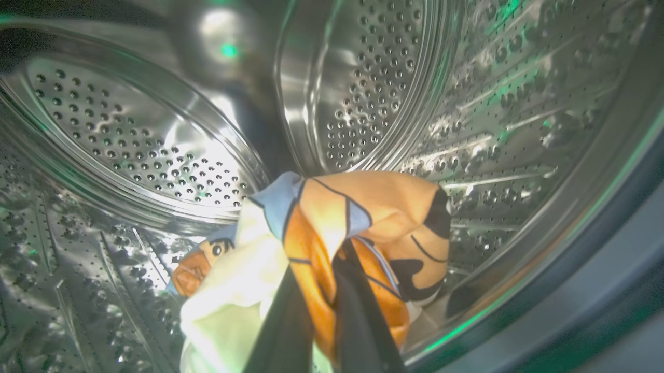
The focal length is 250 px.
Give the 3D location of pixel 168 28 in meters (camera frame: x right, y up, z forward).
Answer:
(-0.154, 0.160, 0.227)

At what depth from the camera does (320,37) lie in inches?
10.08

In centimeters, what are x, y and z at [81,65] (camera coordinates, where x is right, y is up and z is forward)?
(-25.1, 13.3, 23.4)

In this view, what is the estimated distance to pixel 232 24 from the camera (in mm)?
232

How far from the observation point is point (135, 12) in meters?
0.212

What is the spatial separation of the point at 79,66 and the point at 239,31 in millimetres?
165

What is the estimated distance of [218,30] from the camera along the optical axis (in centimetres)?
23.4

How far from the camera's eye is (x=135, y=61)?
0.799ft

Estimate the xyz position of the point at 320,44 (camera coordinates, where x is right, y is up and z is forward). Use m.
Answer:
(-0.014, 0.162, 0.261)

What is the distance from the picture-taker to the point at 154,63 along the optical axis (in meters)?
0.248

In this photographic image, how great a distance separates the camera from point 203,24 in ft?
0.750

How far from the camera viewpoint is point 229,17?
0.748ft

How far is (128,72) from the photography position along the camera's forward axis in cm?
25.0
